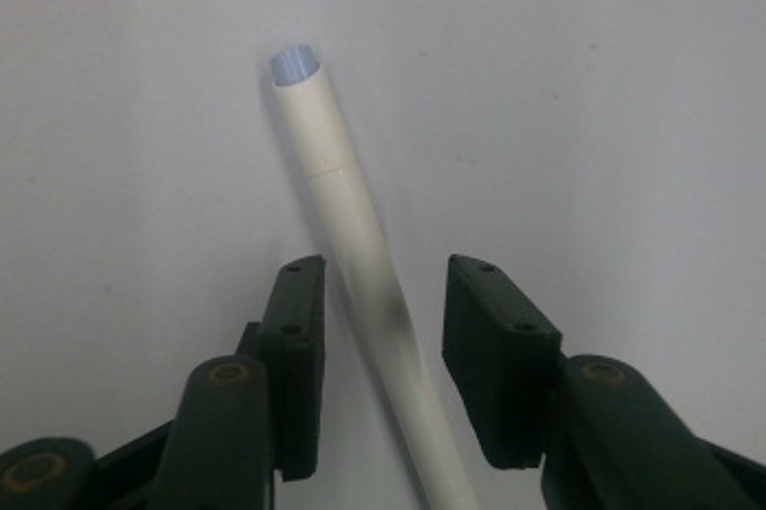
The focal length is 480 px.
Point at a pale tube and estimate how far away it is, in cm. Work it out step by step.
Location: (345, 204)
Edge pixels: (351, 300), (397, 284)
Size in pixels = √((397 − 351)² + (300 − 284)²) = 49 px
Physical size ≈ 1.2 cm
Depth = focal length × physical size / size in pixels = 480 × 1.2 / 49 = 11.8 cm
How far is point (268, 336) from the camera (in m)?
0.071
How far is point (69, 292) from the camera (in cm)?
11.5
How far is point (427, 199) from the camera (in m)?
0.127
